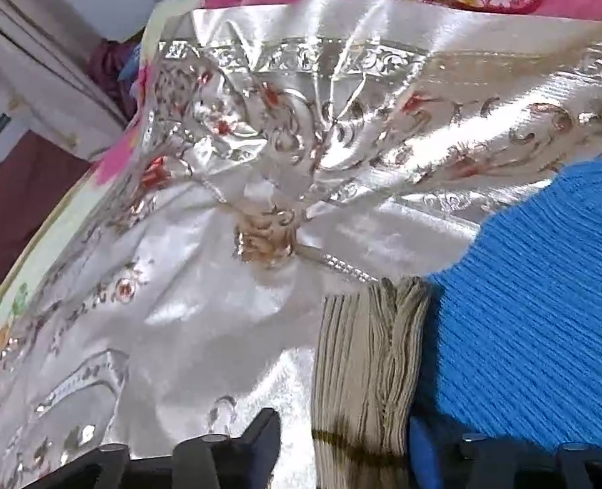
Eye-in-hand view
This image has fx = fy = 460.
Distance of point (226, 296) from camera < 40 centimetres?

yes

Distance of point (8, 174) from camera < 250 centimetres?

yes

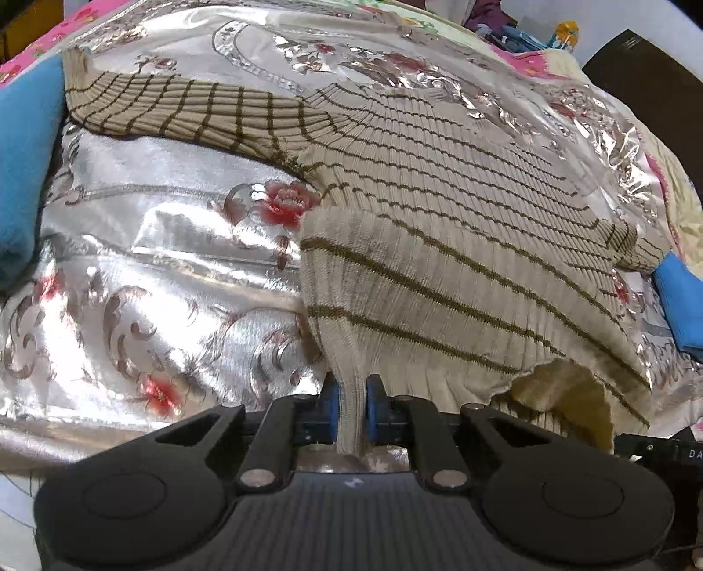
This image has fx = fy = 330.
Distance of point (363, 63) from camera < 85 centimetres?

yes

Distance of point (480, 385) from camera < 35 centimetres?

yes

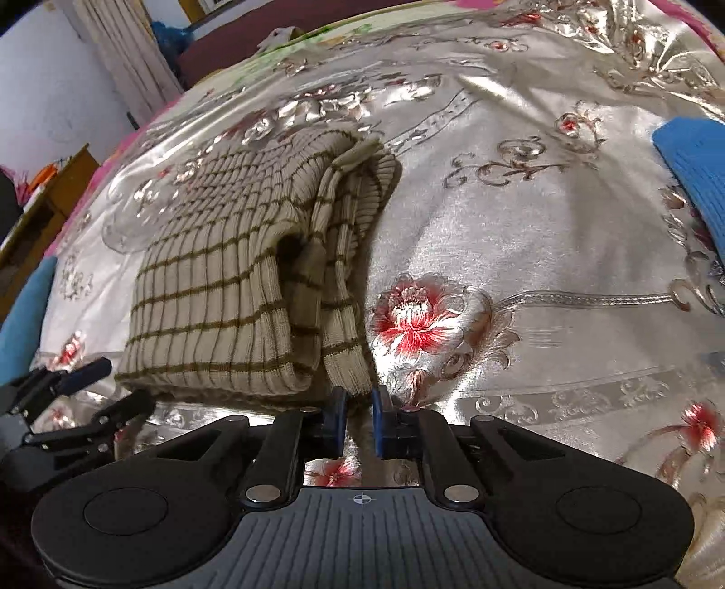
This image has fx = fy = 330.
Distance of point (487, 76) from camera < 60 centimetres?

yes

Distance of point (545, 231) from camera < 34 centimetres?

yes

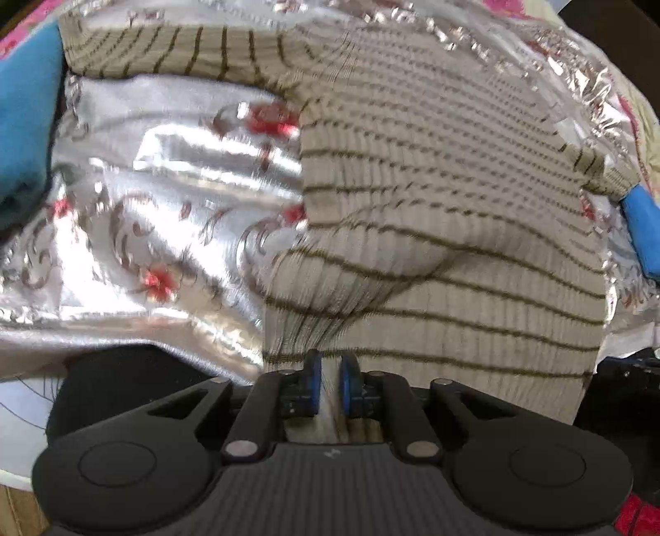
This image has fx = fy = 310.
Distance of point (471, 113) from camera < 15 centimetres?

no

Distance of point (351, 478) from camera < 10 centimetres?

yes

